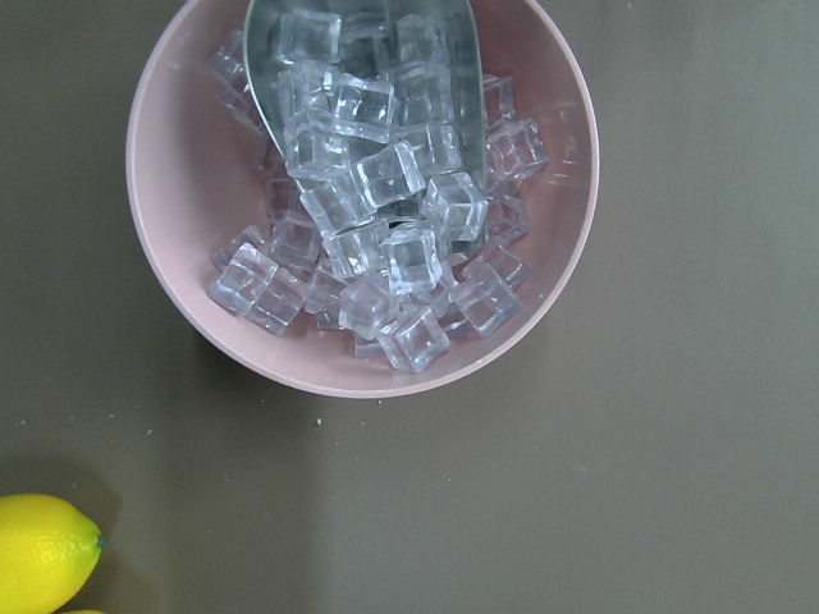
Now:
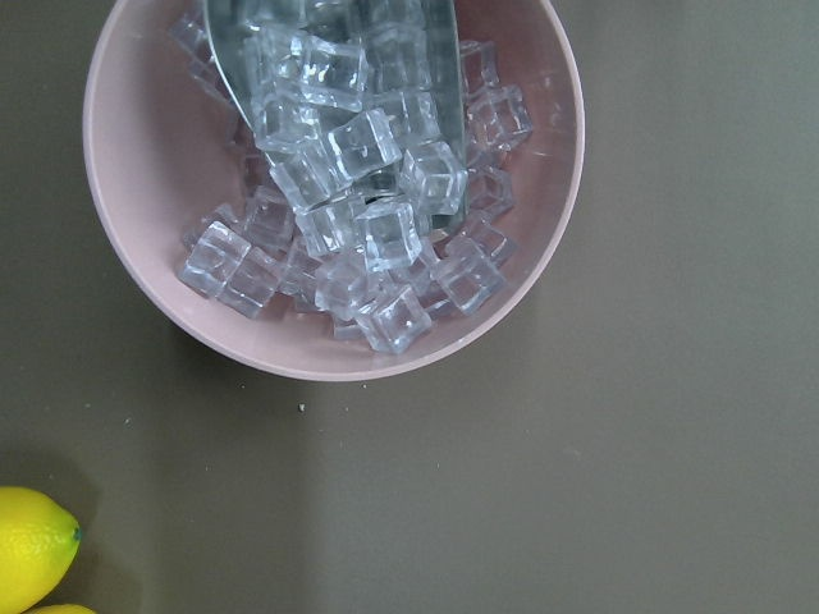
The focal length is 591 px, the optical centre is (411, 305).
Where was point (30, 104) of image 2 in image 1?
[65, 125]
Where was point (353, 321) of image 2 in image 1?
[375, 340]
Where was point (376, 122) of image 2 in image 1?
[403, 153]
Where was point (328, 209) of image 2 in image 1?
[354, 234]
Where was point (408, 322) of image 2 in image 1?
[428, 343]
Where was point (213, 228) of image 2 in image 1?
[243, 249]
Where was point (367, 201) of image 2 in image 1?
[390, 226]
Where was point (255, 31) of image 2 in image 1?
[289, 65]
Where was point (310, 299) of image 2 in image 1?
[333, 318]
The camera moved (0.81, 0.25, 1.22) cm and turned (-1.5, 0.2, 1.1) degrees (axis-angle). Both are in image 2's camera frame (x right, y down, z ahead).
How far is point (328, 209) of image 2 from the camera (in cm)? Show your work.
Match in image 1: (354, 234)
Lens distortion: small
Corrected for the turn = (354, 234) rotated by (1.5, -0.2, -1.1) degrees = (350, 219)
Parallax in x = 350 − 328 = 22 px
Pixels from centre = 350 − 411 = -61 px
Depth = (focal length × move right − pixels from centre × move ahead) ÷ parallax = (591 × 0.81 − (-61) × 1.22) ÷ 22 = (478.71 − (-74.42)) ÷ 22 = 553.13 ÷ 22 = 25.1 cm
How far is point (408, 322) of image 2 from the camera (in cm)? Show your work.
Match in image 1: (428, 343)
Lens distortion: small
Corrected for the turn = (428, 343) rotated by (1.5, -0.2, -1.1) degrees = (426, 327)
Parallax in x = 426 − 408 = 18 px
Pixels from centre = 426 − 411 = 15 px
Depth = (focal length × move right − pixels from centre × move ahead) ÷ parallax = (591 × 0.81 − 15 × 1.22) ÷ 18 = (478.71 − 18.3) ÷ 18 = 460.41 ÷ 18 = 25.6 cm
